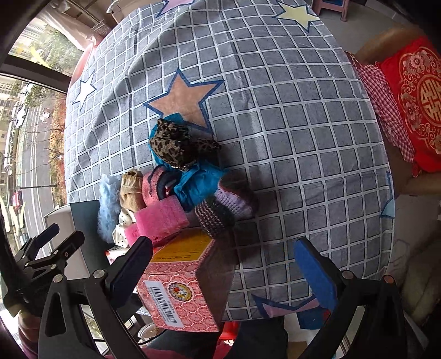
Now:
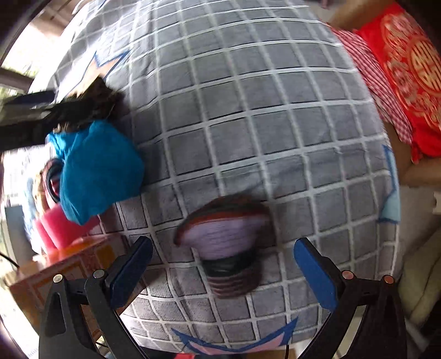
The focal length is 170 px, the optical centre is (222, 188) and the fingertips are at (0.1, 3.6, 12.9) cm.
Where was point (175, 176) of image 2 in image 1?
[277, 186]
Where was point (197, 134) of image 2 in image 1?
[290, 161]
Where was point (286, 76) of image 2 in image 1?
[337, 128]
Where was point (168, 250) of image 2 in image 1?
[265, 232]
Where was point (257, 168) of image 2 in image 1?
[321, 184]
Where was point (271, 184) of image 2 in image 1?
[327, 192]
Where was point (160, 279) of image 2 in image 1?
[255, 253]
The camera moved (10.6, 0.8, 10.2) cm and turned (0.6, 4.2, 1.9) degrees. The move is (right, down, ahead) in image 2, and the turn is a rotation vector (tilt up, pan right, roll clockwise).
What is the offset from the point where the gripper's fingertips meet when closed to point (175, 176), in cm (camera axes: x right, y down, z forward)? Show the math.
Same point in image 1: (277, 186)
Lens distortion: small
With the camera's turn undone = (277, 186) rotated by (-0.6, -4.2, -1.9) degrees = (263, 186)
Parallax in x = 263 - 175 = 88 px
Pixels from centre = 263 - 222 = 41 px
Depth = (focal length * move right - pixels from centre * move ahead) / parallax = (170 * 10.6 - 41 * 10.2) / 88 = (1802 - 418.2) / 88 = 1383.8 / 88 = 15.7 cm
Right of the camera: about -4.5 cm
Down from the camera: about -1.2 cm
Offset = (right, down, depth) - fingertips = (-4.5, -1.2, 15.7) - (0.1, 3.6, 12.9) = (-4.6, -4.8, 2.8) cm
Would closing now pinch that exact spot? no
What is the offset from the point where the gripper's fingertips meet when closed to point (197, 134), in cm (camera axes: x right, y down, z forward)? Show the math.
Same point in image 1: (290, 161)
Lens distortion: too large to triangulate
Depth by eye: about 14.7 cm
Right of the camera: about -2.2 cm
Down from the camera: about -4.9 cm
Offset = (right, down, depth) - fingertips = (-2.2, -4.9, 14.7) - (0.1, 3.6, 12.9) = (-2.3, -8.5, 1.8) cm
Would closing now pinch that exact spot? no
